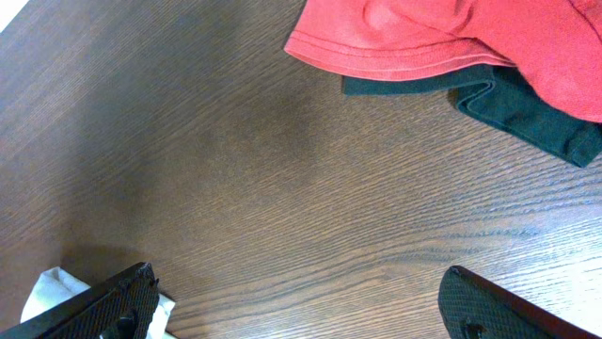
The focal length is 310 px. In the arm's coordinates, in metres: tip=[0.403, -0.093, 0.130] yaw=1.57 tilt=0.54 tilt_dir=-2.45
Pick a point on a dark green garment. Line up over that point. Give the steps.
Dark green garment: at (499, 99)
Spot straight below the gripper: (366, 212)
Error right in the image ≈ 0.081 m
Error up in the image ≈ 0.077 m
Image right, in the arm's axes = (cos(yaw), sin(yaw)) = (cos(1.57), sin(1.57)) = (0.001, 1.000)
Image up, in the arm's axes = (-sin(yaw), cos(yaw)) = (-1.000, 0.001)
Move = error right × image right + error up × image up = 0.081 × (0.001, 1.000) + 0.077 × (-1.000, 0.001) = (-0.077, 0.081) m
Target = tip + move = (0.403, -0.093) + (-0.077, 0.081) = (0.326, -0.012) m
Length of the move = √((-0.077)² + 0.081²) = 0.112 m
Lined up to begin with (within 0.02 m)? 0.112 ≥ 0.02, so no
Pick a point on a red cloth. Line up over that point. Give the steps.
Red cloth: at (393, 40)
Spot straight below the gripper: (366, 212)
Error right in the image ≈ 0.018 m
Error up in the image ≈ 0.120 m
Image right, in the arm's axes = (cos(yaw), sin(yaw)) = (cos(1.57), sin(1.57)) = (0.001, 1.000)
Image up, in the arm's axes = (-sin(yaw), cos(yaw)) = (-1.000, 0.001)
Move = error right × image right + error up × image up = 0.018 × (0.001, 1.000) + 0.120 × (-1.000, 0.001) = (-0.120, 0.018) m
Target = tip + move = (0.403, -0.093) + (-0.120, 0.018) = (0.283, -0.075) m
Length of the move = √((-0.120)² + 0.018²) = 0.121 m
Lined up to begin with (within 0.02 m)? 0.121 ≥ 0.02, so no
